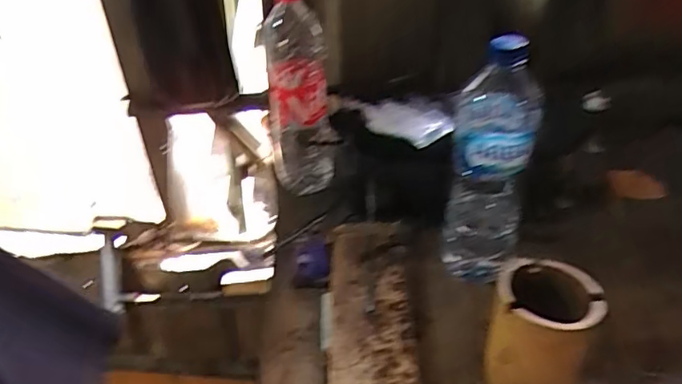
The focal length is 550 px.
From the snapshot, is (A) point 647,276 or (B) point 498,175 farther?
(A) point 647,276

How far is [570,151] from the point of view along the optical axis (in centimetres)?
81.7

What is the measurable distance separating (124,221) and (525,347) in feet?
3.540

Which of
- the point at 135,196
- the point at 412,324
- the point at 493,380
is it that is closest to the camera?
the point at 493,380

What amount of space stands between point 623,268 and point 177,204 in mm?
937

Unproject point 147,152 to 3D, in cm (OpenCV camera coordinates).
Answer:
(-45.6, -9.2, 124.3)

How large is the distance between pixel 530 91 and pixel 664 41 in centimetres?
57.8

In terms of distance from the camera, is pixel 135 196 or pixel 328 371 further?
pixel 135 196

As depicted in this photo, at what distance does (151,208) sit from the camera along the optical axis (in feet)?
4.509

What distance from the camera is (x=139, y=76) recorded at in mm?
1034

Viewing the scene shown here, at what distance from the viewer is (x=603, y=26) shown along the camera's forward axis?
105.2cm

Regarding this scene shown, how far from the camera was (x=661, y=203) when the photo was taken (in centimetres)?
84.1

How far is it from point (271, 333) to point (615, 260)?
0.481 meters

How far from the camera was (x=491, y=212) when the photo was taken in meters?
0.760

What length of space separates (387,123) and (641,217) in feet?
1.298

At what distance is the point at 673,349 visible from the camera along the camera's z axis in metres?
0.667

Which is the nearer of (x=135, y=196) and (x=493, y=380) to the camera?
(x=493, y=380)

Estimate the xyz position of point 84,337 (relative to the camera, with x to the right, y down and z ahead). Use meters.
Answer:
(-0.142, 0.080, 0.293)

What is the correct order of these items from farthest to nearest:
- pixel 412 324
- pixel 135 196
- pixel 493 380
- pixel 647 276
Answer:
1. pixel 135 196
2. pixel 647 276
3. pixel 412 324
4. pixel 493 380

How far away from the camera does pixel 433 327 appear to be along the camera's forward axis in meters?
0.691

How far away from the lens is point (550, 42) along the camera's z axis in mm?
1043

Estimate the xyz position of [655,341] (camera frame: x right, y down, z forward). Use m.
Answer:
(0.367, 0.175, 0.682)

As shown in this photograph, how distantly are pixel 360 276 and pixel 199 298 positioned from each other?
75.6 centimetres
